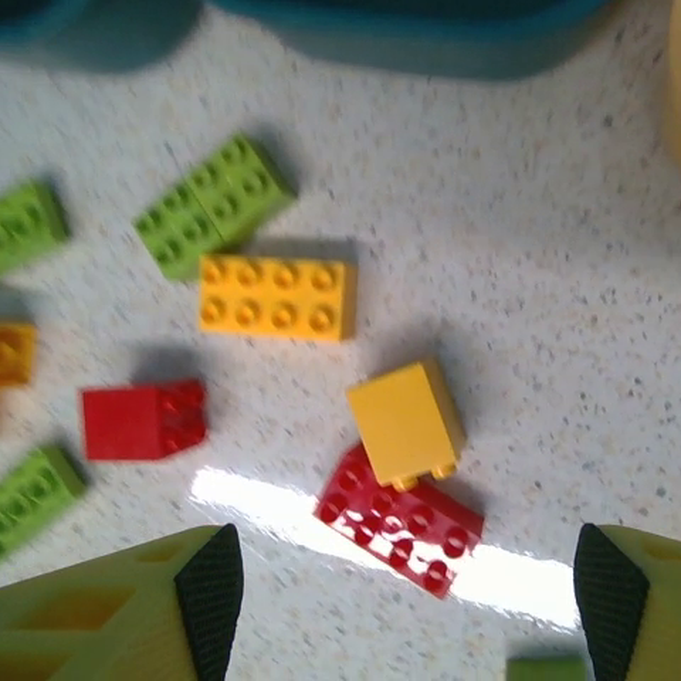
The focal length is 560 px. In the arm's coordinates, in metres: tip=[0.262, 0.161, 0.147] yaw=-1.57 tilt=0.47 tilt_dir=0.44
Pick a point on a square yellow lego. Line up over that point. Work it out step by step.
Square yellow lego: at (405, 412)
Spot straight below the gripper: (477, 419)
Gap right in the image ≈ -0.023 m
Gap up in the image ≈ 0.007 m
Image right, in the arm's axes = (cos(yaw), sin(yaw)) = (cos(-1.57), sin(-1.57)) = (0.001, -1.000)
Image up, in the arm's axes = (-sin(yaw), cos(yaw)) = (1.000, 0.001)
Move = gap right * image right + gap up * image up = -0.023 * (0.001, -1.000) + 0.007 * (1.000, 0.001) = (0.007, 0.023) m
Target = tip + move = (0.262, 0.161) + (0.007, 0.023) = (0.269, 0.184) m
Length of the move = sqrt(0.007^2 + 0.023^2) = 0.024 m
Lined up before moving (within 0.02 m)? 0.024 >= 0.02, so no
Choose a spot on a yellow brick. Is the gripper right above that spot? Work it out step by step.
Yellow brick: at (7, 344)
Spot straight below the gripper: (477, 419)
Gap right in the image ≈ -0.221 m
Gap up in the image ≈ 0.032 m
Image right, in the arm's axes = (cos(yaw), sin(yaw)) = (cos(-1.57), sin(-1.57)) = (0.001, -1.000)
Image up, in the arm's axes = (-sin(yaw), cos(yaw)) = (1.000, 0.001)
Move = gap right * image right + gap up * image up = -0.221 * (0.001, -1.000) + 0.032 * (1.000, 0.001) = (0.032, 0.221) m
Target = tip + move = (0.262, 0.161) + (0.032, 0.221) = (0.294, 0.382) m
Length of the move = sqrt(0.032^2 + 0.221^2) = 0.223 m
Lined up (within 0.02 m)? 0.223 >= 0.02, so no
